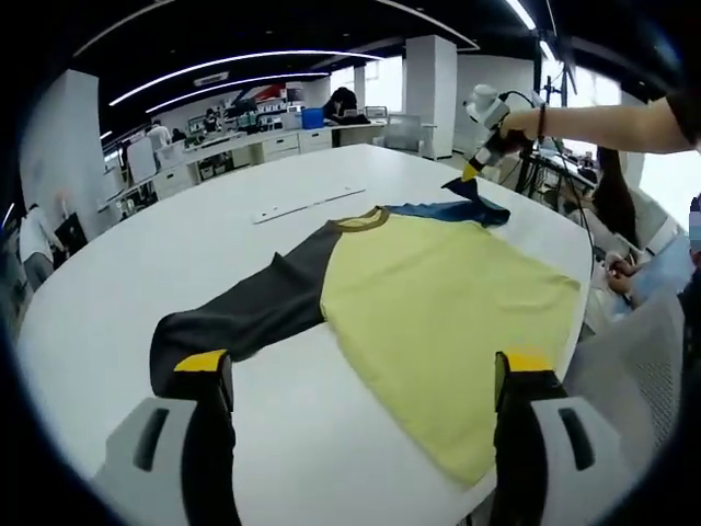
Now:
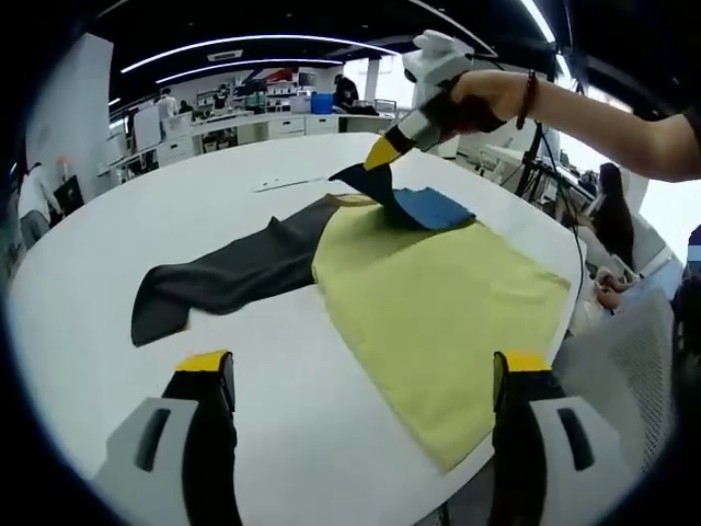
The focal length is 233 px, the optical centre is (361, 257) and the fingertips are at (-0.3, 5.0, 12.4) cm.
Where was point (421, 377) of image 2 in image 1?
[436, 404]
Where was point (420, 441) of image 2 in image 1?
[438, 464]
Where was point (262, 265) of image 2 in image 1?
[271, 307]
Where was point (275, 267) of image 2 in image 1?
[284, 308]
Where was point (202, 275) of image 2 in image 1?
[212, 323]
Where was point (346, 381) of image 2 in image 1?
[361, 414]
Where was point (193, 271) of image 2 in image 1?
[203, 318]
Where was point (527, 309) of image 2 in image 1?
[536, 317]
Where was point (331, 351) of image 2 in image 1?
[347, 388]
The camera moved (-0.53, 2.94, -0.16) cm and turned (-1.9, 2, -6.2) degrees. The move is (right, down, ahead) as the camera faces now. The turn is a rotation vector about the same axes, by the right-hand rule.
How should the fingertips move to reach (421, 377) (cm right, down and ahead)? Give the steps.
Match in image 1: (436, 404)
Lens distortion: too large to triangulate
Estimated depth ≈ 18.4 cm
Right of the camera ≈ 5.4 cm
Down from the camera ≈ 10.8 cm
From the fingertips = (right, down, depth) - fingertips = (5.4, 10.8, 18.4) - (-0.3, 5.0, 12.4) = (5.7, 5.8, 6.0) cm
Between the fingers? no
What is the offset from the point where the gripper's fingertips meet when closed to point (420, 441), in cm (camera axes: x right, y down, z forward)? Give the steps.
Match in image 1: (438, 464)
Lens distortion: too large to triangulate
Estimated depth ≈ 13.7 cm
Right of the camera ≈ 4.7 cm
Down from the camera ≈ 14.5 cm
From the fingertips = (right, down, depth) - fingertips = (4.7, 14.5, 13.7) - (-0.3, 5.0, 12.4) = (5.0, 9.5, 1.3) cm
Between the fingers? no
